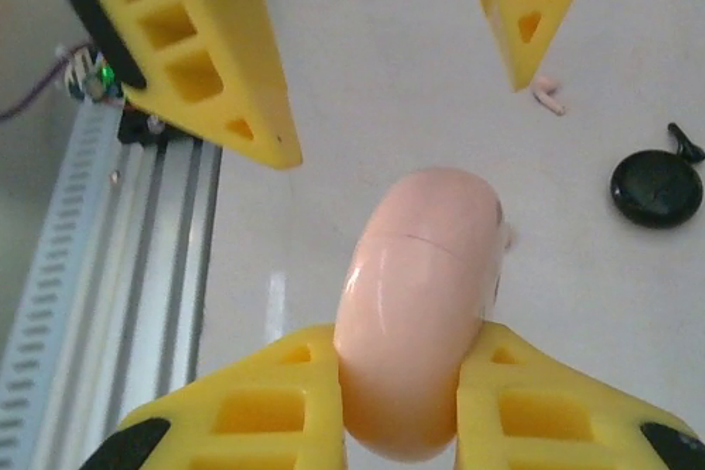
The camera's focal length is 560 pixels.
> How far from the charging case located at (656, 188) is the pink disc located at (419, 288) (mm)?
278
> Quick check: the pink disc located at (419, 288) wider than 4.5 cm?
no
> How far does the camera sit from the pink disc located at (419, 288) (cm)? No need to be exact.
8
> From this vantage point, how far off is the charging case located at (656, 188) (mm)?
313
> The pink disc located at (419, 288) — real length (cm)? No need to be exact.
4
